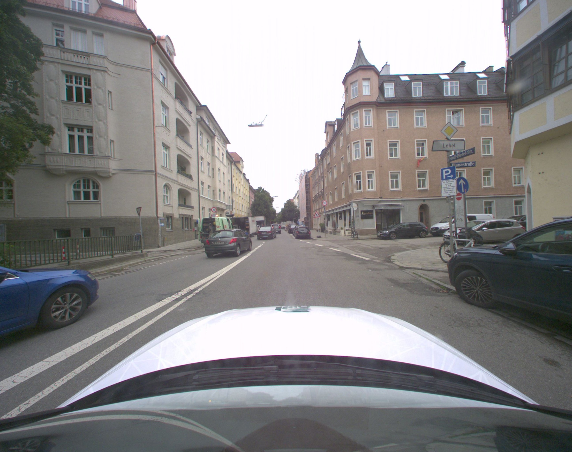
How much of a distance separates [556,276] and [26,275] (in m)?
7.20

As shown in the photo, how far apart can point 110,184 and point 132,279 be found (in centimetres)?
1542

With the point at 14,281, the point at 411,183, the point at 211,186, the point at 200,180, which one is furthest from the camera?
the point at 211,186

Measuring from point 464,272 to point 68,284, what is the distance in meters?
7.11

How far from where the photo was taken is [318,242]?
744 inches

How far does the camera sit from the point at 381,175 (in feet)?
75.9

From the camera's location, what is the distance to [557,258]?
2739 millimetres

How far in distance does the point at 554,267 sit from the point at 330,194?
1362 inches

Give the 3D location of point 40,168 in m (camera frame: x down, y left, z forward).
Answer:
(-4.16, 18.85, 16.19)

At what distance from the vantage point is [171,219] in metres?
21.5

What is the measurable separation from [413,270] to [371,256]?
9.86 ft

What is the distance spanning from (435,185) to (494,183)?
654 cm

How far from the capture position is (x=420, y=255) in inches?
372

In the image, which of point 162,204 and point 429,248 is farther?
point 162,204

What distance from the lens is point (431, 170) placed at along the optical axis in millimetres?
23286

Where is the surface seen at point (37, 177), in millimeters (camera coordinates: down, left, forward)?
(-3502, 19043, 16123)

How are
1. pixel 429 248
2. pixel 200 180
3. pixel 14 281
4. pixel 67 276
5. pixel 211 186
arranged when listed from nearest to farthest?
pixel 14 281, pixel 67 276, pixel 429 248, pixel 200 180, pixel 211 186

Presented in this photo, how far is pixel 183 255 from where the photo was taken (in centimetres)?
1277

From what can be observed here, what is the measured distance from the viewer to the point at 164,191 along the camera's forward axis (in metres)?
21.1

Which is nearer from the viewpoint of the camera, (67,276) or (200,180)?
(67,276)

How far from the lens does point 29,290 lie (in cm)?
308

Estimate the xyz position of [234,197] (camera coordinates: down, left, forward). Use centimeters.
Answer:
(-652, 1325, 5125)
